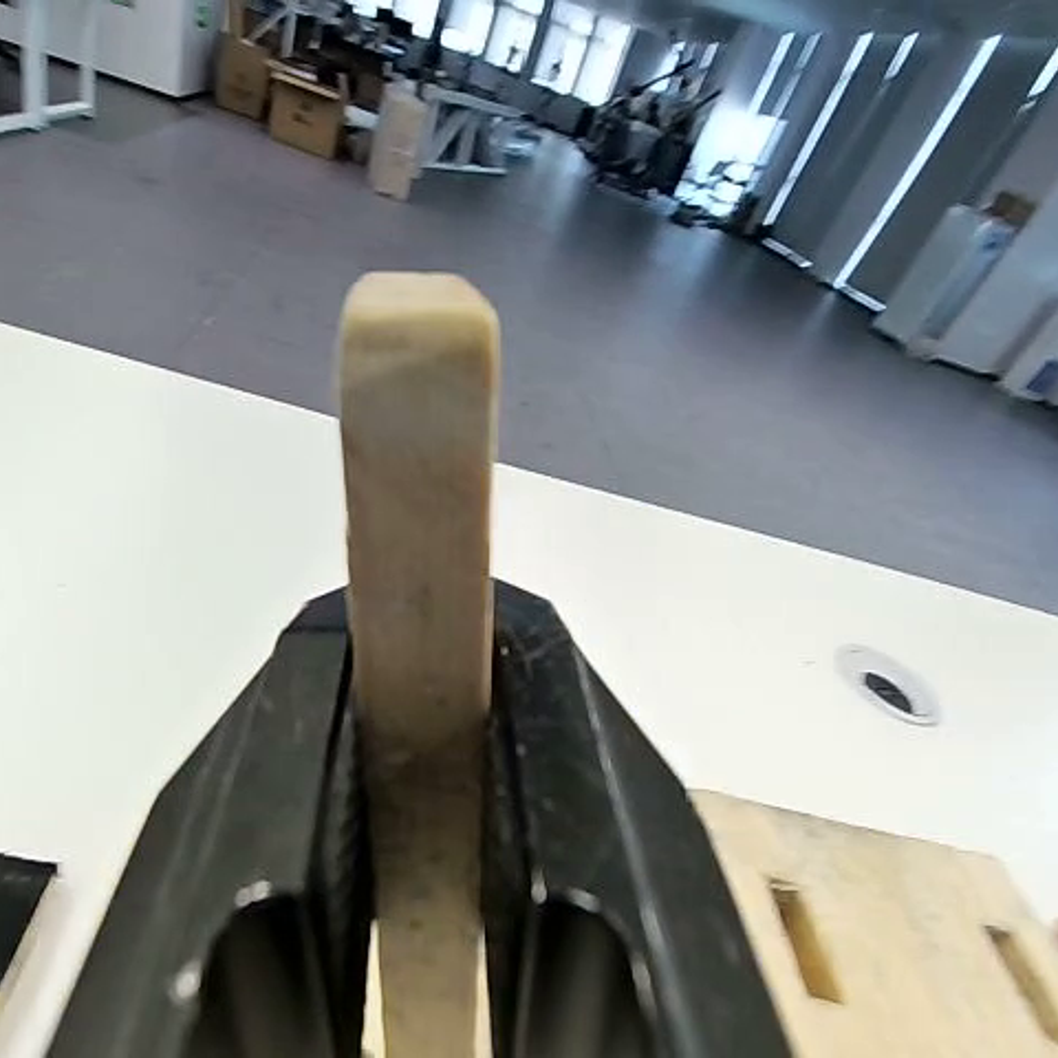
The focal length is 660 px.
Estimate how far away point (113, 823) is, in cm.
20.5
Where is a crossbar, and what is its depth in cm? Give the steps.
Location: (419, 444)
Opposite edges: (353, 664), (490, 664)
Size in the image = 490 - 353 = 137 px
Physical size ≈ 1.3 cm
Distance from the camera = focal length · physical size / size in the image = 660 · 1.3 / 137 = 6.3 cm
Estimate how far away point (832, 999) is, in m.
0.204
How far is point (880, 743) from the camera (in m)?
0.346
